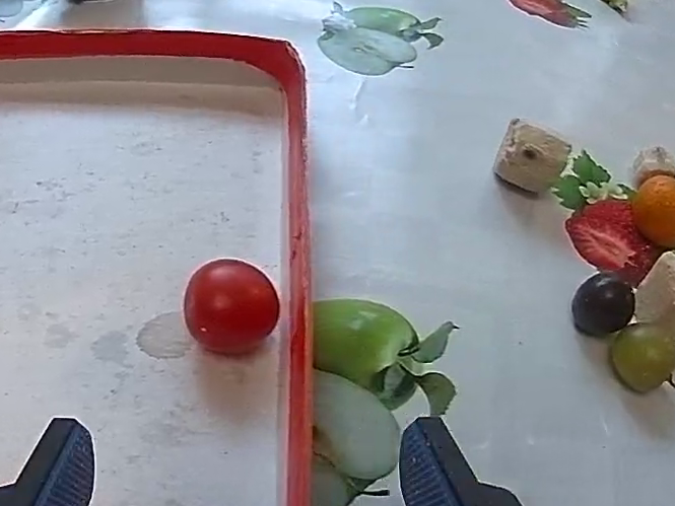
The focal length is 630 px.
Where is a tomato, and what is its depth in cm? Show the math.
Pixel: (231, 305)
Edges: (231, 259), (231, 357)
Apparent span = 357 - 259 = 98 px
True span ~ 3.3 cm
Distance from the camera = focal length * true span / apparent span = 630 * 3.3 / 98 = 21.2 cm
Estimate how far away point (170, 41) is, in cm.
31.6
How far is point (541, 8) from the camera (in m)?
0.422
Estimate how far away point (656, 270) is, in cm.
22.2
